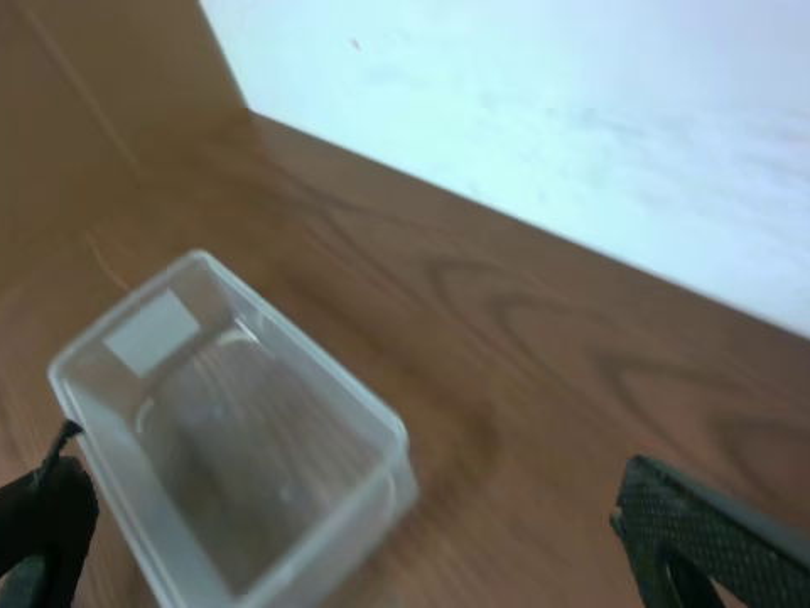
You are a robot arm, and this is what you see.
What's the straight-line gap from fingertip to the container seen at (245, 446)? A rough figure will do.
around 44 cm
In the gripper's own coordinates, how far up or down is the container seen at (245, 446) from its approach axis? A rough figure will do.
down by 26 cm
